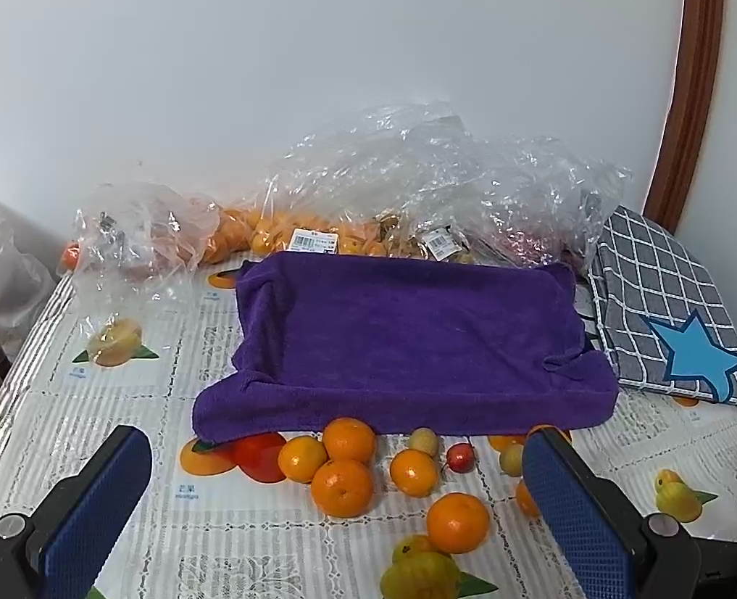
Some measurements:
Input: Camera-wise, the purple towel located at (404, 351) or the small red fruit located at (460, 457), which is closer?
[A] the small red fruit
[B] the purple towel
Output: [A]
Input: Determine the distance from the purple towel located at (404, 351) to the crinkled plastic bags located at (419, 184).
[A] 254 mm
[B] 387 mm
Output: [A]
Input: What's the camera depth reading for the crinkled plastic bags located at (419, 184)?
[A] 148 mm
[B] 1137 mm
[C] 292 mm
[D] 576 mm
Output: [D]
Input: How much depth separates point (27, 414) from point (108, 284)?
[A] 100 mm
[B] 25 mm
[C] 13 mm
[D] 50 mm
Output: [A]
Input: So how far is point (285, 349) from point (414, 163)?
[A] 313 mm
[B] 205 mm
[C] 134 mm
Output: [A]
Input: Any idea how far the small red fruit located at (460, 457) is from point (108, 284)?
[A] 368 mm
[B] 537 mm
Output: [A]
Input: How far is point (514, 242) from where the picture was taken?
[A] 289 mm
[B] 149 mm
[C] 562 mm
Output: [C]
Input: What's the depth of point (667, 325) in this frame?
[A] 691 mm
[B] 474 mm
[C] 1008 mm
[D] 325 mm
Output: [B]
